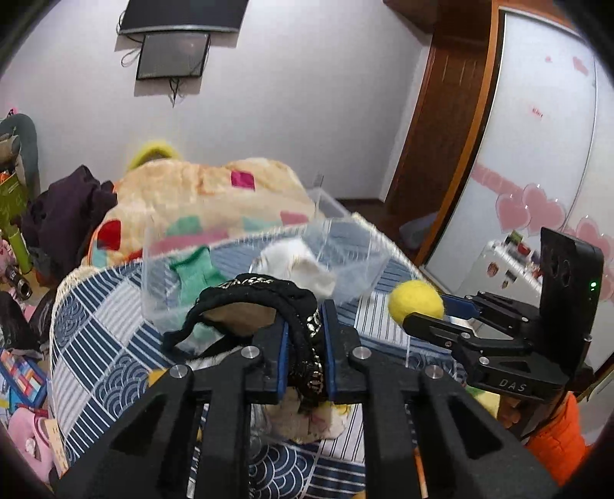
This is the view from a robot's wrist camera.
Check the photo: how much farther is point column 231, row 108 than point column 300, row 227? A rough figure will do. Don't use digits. eighty-three centimetres
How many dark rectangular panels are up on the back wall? Two panels
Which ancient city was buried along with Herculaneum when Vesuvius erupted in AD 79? Pompeii was buried along with Herculaneum in that eruption.
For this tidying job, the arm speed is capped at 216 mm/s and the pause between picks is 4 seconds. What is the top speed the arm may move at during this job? The arm speed is capped at 216 mm/s.
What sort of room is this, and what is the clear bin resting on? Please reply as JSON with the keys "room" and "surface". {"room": "bedroom", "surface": "bed with a blue and white patterned cover"}
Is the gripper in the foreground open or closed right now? It is partly open, with black fabric between its jaws.
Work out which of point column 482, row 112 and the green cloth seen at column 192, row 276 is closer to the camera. the green cloth seen at column 192, row 276
